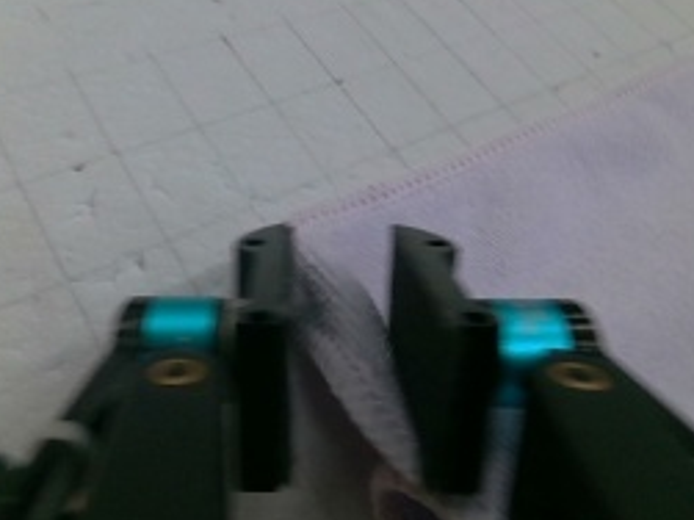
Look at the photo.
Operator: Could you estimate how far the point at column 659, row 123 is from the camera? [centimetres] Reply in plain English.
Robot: Measured from the camera, the point at column 659, row 123 is 17.9 centimetres away.
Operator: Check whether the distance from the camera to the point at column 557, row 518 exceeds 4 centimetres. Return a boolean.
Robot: True
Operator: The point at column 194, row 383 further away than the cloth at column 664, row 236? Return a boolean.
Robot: False
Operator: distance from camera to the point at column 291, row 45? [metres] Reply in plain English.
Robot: From where the picture was taken, the point at column 291, row 45 is about 0.153 metres away.
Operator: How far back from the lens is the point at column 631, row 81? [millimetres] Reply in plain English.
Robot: From the lens, the point at column 631, row 81 is about 188 millimetres away.
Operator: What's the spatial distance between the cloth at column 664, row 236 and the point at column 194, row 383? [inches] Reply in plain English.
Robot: The distance from the cloth at column 664, row 236 to the point at column 194, row 383 is 4.8 inches.
